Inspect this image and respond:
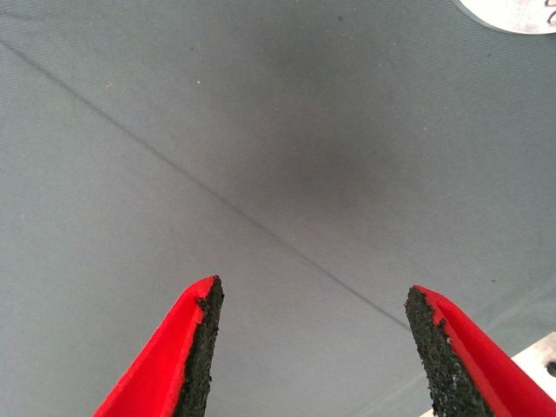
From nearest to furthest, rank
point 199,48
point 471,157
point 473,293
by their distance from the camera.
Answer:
point 199,48 < point 471,157 < point 473,293

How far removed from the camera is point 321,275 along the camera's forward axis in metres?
0.226

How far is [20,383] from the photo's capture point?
0.837 ft

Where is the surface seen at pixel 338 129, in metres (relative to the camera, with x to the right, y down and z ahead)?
(0.030, -0.044, 0.183)

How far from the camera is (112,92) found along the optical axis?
168 mm

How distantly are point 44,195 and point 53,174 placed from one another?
1.6cm

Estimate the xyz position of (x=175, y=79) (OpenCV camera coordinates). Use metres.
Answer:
(-0.054, -0.066, 0.167)

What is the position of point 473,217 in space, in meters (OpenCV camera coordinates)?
(0.120, 0.004, 0.213)

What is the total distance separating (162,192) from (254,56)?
8.9cm

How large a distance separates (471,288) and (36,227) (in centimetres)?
28.7

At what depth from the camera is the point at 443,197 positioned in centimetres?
20.5

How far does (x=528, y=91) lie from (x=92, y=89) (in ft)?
0.746

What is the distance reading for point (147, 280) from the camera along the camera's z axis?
0.219 m

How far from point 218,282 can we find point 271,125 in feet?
0.359

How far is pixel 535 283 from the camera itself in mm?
240

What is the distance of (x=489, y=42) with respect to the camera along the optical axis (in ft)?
0.551

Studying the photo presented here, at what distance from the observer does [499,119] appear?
186mm

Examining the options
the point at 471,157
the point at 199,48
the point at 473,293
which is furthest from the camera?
the point at 473,293

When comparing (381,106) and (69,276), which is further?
(69,276)

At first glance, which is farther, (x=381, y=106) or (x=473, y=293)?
(x=473, y=293)

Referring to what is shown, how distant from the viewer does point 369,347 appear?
0.259 m

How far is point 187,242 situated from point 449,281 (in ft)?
0.591

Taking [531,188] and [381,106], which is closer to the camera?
[381,106]
